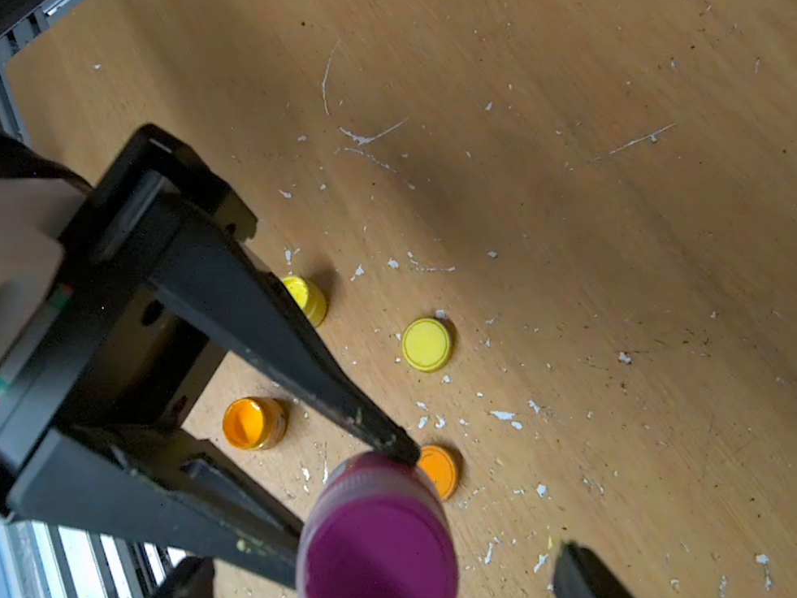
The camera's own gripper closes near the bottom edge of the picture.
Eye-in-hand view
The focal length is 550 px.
Query: What forward distance along the gripper's pointing direction separates the fingertips from the yellow cap located at (429, 344)?
Result: 24.0 centimetres
Query: How far do the fingertips need to slide left or right to match up with the yellow cap located at (429, 344)?
Result: 3.6 centimetres right
Query: How much more must the gripper move forward for its fingers to be level with the paint jar located at (374, 551)?
Result: 1.3 centimetres
